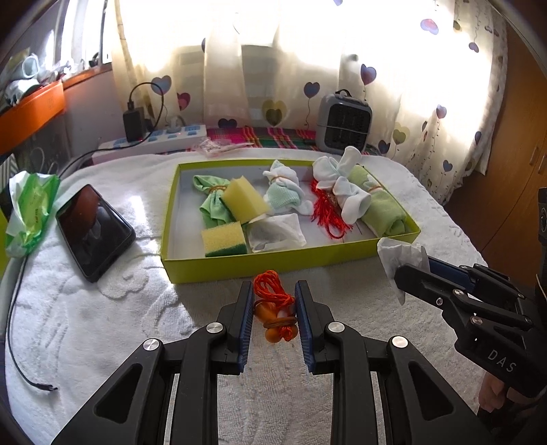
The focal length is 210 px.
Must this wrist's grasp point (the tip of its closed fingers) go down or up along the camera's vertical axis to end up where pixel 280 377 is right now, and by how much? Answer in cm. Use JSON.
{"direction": "down", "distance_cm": 7.1}

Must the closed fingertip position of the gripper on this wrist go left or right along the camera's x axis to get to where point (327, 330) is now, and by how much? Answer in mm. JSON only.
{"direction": "right", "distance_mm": 22}

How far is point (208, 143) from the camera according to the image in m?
0.325

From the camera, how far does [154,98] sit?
1.064 ft

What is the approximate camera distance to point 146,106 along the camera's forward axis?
354 millimetres

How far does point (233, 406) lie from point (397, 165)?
548 mm

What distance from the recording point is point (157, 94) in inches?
12.52

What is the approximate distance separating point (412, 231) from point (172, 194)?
0.284m

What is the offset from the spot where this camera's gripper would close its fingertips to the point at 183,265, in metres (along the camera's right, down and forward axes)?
(-0.066, -0.011, 0.015)

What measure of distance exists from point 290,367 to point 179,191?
0.219 metres

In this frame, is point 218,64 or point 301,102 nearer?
point 218,64

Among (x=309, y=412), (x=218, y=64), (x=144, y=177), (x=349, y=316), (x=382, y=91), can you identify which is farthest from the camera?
(x=382, y=91)

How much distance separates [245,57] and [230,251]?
0.439 meters

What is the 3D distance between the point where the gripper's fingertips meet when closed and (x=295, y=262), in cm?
5.3

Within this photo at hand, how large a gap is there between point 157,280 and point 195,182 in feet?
0.389

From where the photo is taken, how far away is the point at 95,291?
142 millimetres

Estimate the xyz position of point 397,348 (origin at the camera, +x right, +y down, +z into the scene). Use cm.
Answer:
(4.7, 4.3, 6.0)

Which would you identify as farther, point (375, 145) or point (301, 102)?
point (375, 145)

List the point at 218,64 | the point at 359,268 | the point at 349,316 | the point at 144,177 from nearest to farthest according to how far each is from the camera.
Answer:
1. the point at 349,316
2. the point at 359,268
3. the point at 144,177
4. the point at 218,64

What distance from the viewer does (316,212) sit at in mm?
241

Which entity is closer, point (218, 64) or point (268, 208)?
point (268, 208)

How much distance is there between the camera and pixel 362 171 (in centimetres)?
25.4

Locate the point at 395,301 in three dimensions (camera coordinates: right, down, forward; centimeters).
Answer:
(12.6, 7.1, 18.3)

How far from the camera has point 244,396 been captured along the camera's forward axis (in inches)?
4.54

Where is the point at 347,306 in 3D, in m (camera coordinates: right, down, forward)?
(0.068, 0.067, 0.176)

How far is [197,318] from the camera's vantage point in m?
0.151

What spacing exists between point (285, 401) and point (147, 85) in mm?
524
